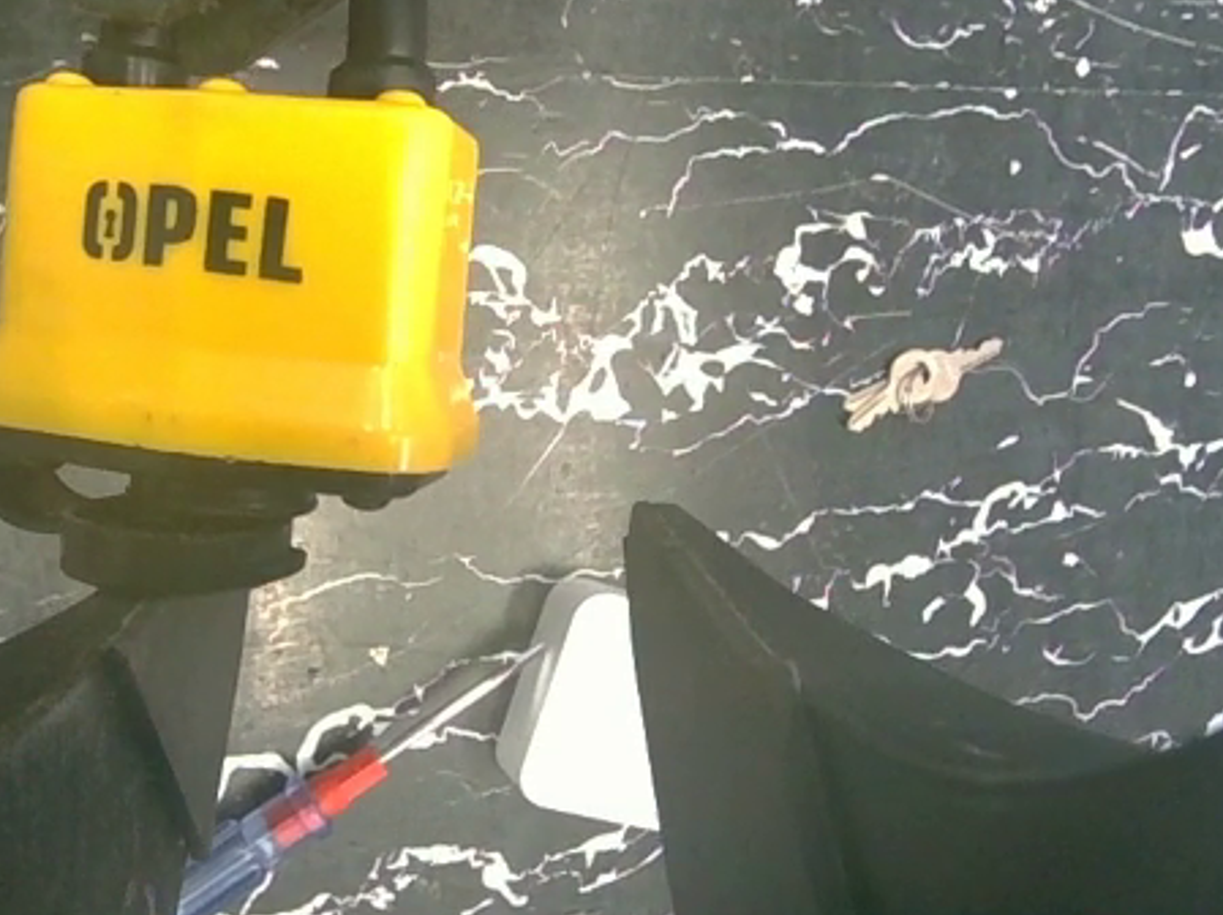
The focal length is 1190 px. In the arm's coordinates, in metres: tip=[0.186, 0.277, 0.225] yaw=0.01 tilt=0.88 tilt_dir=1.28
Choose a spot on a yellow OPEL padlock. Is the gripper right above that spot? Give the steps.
Yellow OPEL padlock: at (224, 349)
Spot straight below the gripper: (197, 407)
Offset right in the image ≈ -0.032 m, after correcting for the viewing angle (in raw pixels, the point is right of the landing spot)
Offset up in the image ≈ 0.023 m
Image right, in the arm's axes = (cos(yaw), sin(yaw)) = (cos(0.01), sin(0.01)) = (1.000, 0.010)
Image up, in the arm's axes = (-sin(yaw), cos(yaw)) = (-0.010, 1.000)
Move = offset right × image right + offset up × image up = -0.032 × (1.000, 0.010) + 0.023 × (-0.010, 1.000) = (-0.032, 0.023) m
Goal = tip + move = (0.186, 0.277) + (-0.032, 0.023) = (0.154, 0.300) m
Distance to move = √((-0.032)² + 0.023²) = 0.039 m
Lined up (within 0.02 m)? 0.039 ≥ 0.02, so no
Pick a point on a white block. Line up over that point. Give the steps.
White block: at (576, 763)
Spot straight below the gripper: (197, 407)
Offset right in the image ≈ 0.113 m
Offset up in the image ≈ -0.113 m
Image right, in the arm's axes = (cos(yaw), sin(yaw)) = (cos(0.01), sin(0.01)) = (1.000, 0.010)
Image up, in the arm's axes = (-sin(yaw), cos(yaw)) = (-0.010, 1.000)
Move = offset right × image right + offset up × image up = 0.113 × (1.000, 0.010) + (-0.113) × (-0.010, 1.000) = (0.114, -0.112) m
Goal = tip + move = (0.186, 0.277) + (0.114, -0.112) = (0.300, 0.165) m
Distance to move = √(0.114² + (-0.112)²) = 0.160 m
Lined up to begin with (within 0.02 m)? 0.160 ≥ 0.02, so no
